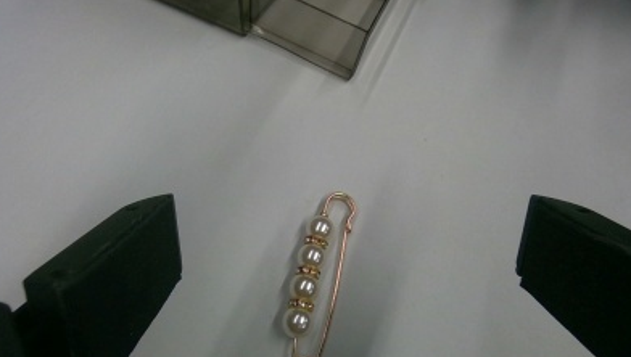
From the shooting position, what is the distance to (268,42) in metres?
0.203

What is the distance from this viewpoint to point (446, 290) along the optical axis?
15.4 centimetres

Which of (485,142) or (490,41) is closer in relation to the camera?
(485,142)

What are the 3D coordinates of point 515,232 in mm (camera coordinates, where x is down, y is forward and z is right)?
(27, 171, 99)

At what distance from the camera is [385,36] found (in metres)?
0.221

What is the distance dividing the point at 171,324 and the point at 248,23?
0.513 ft

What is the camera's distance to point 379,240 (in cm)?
16.0

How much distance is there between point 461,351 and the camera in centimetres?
14.3

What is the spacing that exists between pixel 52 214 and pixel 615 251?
18.4cm

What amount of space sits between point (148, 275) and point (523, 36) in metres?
0.272

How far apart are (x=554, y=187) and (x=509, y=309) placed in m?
0.076

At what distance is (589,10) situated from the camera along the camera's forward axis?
0.866 feet

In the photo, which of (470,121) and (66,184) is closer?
(66,184)

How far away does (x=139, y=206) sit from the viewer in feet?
0.266

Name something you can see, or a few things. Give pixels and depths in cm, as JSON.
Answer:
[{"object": "drawer box", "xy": [298, 13], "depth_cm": 18.3}, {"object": "white table", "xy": [491, 127], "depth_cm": 19.9}]

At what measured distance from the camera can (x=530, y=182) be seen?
0.610 feet

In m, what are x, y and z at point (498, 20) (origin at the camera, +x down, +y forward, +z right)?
(-0.111, 0.244, 0.128)

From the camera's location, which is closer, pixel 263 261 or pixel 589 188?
pixel 263 261
